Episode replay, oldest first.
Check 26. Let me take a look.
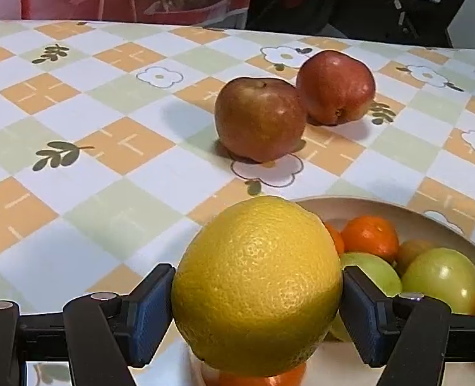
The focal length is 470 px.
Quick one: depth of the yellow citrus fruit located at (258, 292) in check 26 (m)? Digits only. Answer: 0.127
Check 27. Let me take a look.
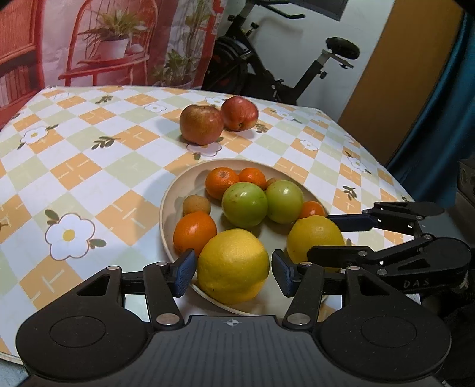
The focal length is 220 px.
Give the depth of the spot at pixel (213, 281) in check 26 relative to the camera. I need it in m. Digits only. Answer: 0.130
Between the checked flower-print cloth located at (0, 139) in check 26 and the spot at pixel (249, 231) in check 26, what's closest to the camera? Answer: spot at pixel (249, 231) in check 26
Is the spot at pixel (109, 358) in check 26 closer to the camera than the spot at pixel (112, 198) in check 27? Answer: yes
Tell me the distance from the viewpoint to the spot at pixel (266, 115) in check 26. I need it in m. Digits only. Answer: 0.317
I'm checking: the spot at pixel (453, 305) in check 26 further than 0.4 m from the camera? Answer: no
